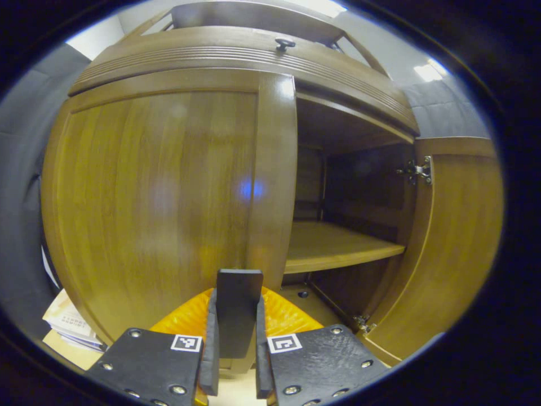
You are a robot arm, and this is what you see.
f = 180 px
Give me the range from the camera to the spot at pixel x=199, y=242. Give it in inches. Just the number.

5.8

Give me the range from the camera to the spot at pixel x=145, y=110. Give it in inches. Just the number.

4.8

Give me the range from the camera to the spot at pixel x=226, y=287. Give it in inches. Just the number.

4.5

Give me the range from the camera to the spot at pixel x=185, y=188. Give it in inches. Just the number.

5.5

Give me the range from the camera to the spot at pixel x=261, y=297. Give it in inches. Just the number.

4.7

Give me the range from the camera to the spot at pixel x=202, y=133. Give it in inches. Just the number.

5.5

